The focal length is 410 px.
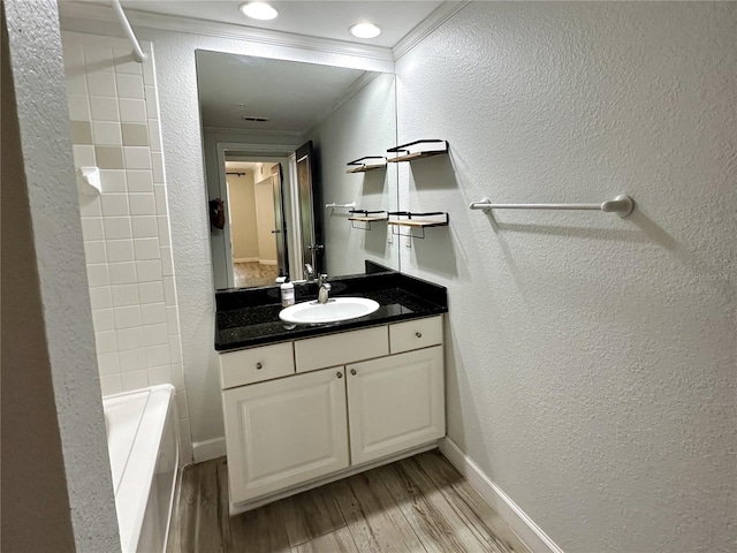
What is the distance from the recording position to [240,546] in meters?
1.63

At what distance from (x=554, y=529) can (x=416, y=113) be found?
1887 millimetres

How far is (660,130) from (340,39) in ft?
5.36

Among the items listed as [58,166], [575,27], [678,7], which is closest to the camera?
[58,166]

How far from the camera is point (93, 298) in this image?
189 cm

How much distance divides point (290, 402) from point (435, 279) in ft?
3.00

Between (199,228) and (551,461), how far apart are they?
5.91 ft

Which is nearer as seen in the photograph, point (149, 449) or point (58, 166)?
point (58, 166)

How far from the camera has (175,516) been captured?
5.81 ft

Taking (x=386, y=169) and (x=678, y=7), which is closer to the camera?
(x=678, y=7)

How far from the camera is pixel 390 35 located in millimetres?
2053

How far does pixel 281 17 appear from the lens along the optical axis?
1.85 metres

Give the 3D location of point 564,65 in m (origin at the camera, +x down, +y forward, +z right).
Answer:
(-0.64, 1.25, 0.59)

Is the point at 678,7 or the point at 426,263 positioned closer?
the point at 678,7

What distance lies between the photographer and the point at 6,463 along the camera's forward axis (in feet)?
1.34

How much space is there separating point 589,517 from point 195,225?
1977 mm

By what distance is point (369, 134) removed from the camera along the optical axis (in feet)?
7.70

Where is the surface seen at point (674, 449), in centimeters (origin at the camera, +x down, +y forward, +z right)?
(45, 106, 79)

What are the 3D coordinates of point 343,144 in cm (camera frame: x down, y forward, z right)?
(-75, 233, -14)

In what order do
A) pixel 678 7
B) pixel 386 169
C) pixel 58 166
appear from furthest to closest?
1. pixel 386 169
2. pixel 678 7
3. pixel 58 166

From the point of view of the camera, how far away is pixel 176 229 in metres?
1.96

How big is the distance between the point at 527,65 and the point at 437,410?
1.56 meters

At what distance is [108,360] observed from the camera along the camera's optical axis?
76.2 inches
